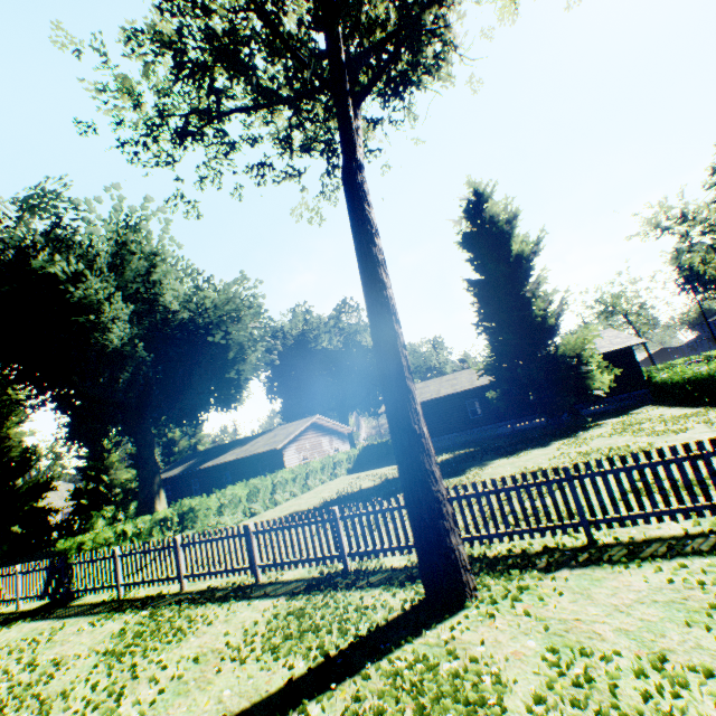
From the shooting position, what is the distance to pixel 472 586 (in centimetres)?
559

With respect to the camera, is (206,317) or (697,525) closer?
(697,525)

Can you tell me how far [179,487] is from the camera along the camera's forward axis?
3781cm

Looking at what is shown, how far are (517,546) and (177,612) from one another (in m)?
7.65

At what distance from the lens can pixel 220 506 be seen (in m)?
17.7

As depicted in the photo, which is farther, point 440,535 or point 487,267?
point 487,267

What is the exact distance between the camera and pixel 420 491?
19.1 ft

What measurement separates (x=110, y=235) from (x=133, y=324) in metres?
7.94

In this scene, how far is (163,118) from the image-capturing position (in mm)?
10656

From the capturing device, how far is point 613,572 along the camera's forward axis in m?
5.37

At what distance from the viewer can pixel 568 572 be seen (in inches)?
224

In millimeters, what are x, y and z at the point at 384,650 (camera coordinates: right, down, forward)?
(357, 3968, 4855)

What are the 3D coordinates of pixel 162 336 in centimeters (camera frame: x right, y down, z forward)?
(-1549, -173, 2841)

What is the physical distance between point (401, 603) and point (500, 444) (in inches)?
822

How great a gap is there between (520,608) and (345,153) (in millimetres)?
8616

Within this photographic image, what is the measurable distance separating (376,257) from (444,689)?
634 centimetres

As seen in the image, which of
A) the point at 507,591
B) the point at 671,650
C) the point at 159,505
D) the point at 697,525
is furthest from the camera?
the point at 159,505

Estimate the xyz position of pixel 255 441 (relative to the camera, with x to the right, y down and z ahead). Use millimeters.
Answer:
(-10106, 8228, 35344)

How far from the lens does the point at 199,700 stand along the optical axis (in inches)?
187

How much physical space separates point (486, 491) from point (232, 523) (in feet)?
49.0

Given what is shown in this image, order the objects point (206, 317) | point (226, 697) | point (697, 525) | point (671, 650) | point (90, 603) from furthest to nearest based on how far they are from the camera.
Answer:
point (206, 317) → point (90, 603) → point (697, 525) → point (226, 697) → point (671, 650)

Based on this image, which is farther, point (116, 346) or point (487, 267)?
point (487, 267)

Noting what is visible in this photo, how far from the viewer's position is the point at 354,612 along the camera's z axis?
6094mm
